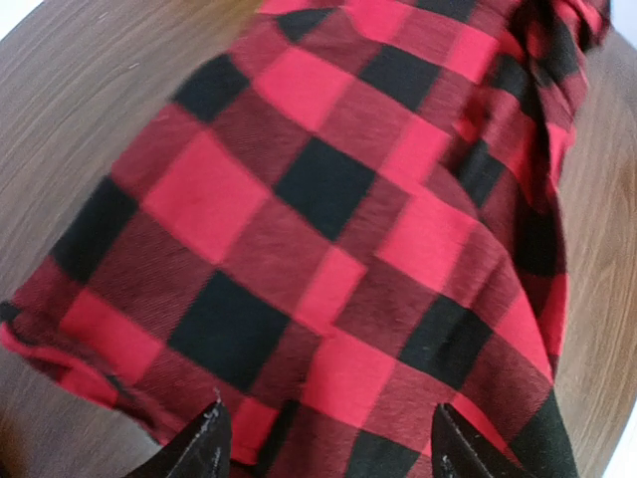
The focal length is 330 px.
(1) Distance of pixel 584,321 from the lens?
Options: 0.173 metres | 0.092 metres
Solution: 0.173 metres
(2) Distance of pixel 593,192 from the lens?
Options: 0.198 metres | 0.128 metres
Solution: 0.198 metres
(3) Distance of the checked cloth located at 338,229 from the lens?
Options: 0.085 metres | 0.150 metres
Solution: 0.150 metres
(4) Distance of pixel 601,394 from the lens?
Options: 0.269 metres | 0.162 metres | 0.746 metres | 0.448 metres
Solution: 0.162 metres
(5) Distance of pixel 420,341 from the lens?
Options: 0.089 metres | 0.158 metres | 0.051 metres | 0.278 metres
Solution: 0.158 metres
